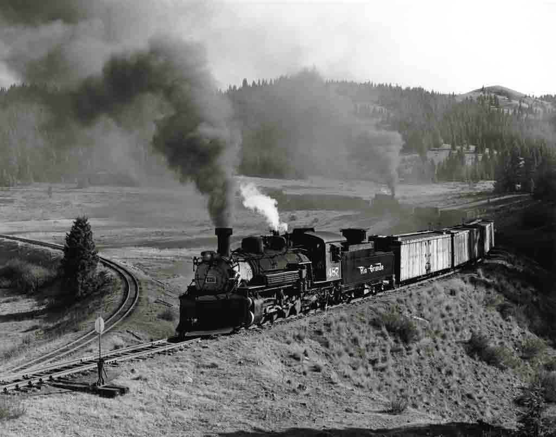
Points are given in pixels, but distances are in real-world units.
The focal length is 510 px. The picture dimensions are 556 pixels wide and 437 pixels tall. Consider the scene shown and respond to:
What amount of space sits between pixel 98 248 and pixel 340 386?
42.6 meters

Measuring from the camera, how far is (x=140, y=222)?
7131 cm

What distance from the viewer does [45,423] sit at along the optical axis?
9703 millimetres

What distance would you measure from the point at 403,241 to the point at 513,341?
7.57 m

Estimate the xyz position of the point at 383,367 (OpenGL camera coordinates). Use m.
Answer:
(3.88, -5.50, -18.86)

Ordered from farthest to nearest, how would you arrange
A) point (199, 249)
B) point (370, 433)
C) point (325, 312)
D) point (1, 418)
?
point (199, 249) > point (325, 312) > point (370, 433) > point (1, 418)

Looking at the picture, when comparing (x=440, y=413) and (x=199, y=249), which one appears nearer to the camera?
(x=440, y=413)

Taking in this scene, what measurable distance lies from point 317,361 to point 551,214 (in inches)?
2391

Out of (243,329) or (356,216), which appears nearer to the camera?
(243,329)

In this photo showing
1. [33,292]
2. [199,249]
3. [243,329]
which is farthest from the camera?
[199,249]

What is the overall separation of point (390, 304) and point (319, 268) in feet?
18.6

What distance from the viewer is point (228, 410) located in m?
12.3

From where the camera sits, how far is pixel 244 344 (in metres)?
16.4

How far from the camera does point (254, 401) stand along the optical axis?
43.3 feet

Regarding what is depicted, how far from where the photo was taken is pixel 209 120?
21656 millimetres

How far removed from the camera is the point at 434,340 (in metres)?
22.9

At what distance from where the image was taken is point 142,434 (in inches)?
399

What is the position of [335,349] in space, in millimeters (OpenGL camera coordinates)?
(2117, -4811, -18688)

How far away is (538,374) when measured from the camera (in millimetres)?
22266

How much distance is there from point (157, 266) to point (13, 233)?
99.1ft

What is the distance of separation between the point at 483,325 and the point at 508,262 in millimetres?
19253

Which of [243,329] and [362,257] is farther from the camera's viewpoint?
[362,257]

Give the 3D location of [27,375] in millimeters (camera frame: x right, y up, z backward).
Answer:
(-6407, -4035, -13078)
